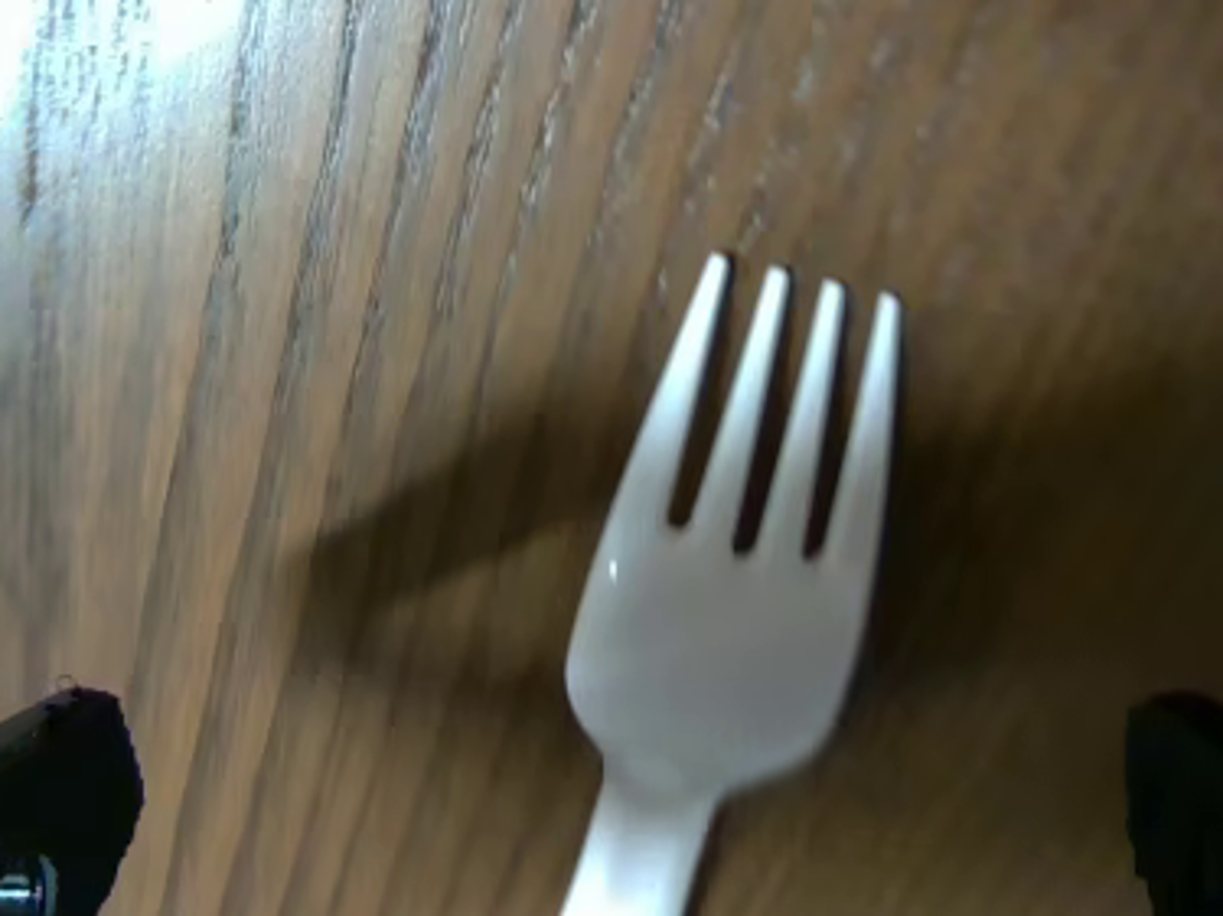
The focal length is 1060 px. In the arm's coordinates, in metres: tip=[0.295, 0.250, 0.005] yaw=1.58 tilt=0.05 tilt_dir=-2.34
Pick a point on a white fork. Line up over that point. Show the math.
White fork: at (725, 601)
Spot straight below the gripper: (606, 660)
Offset right in the image ≈ 0.012 m
Offset up in the image ≈ 0.008 m
Image right, in the arm's axes = (cos(yaw), sin(yaw)) = (cos(1.58), sin(1.58)) = (-0.009, 1.000)
Image up, in the arm's axes = (-sin(yaw), cos(yaw)) = (-1.000, -0.009)
Move = offset right × image right + offset up × image up = 0.012 × (-0.009, 1.000) + 0.008 × (-1.000, -0.009) = (-0.008, 0.012) m
New position = tip + move = (0.295, 0.250) + (-0.008, 0.012) = (0.287, 0.262) m
Distance to move = √((-0.008)² + 0.012²) = 0.014 m
Lined up before the move (within 0.02 m)? 0.014 < 0.02, so yes
